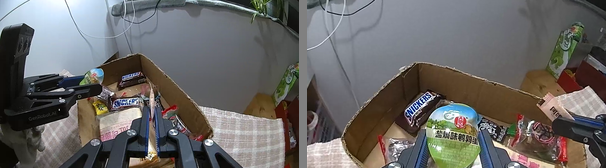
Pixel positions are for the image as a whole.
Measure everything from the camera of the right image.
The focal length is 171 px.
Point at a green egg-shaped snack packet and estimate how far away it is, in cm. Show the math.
Pixel: (453, 144)
Edges: (427, 141), (477, 137)
Span in the image = √((477 − 427)² + (141 − 137)²) = 50 px
Physical span ≈ 3.4 cm
Distance from the camera = focal length × physical span / span in the image = 171 × 3.4 / 50 = 11.6 cm
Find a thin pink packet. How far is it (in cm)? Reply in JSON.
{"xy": [554, 110], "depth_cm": 14.3}
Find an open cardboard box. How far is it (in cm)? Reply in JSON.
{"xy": [457, 72], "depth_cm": 23.9}
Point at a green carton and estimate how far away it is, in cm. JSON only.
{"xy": [565, 50], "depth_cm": 70.2}
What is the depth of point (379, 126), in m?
0.208
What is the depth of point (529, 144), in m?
0.197
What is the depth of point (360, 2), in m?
0.403
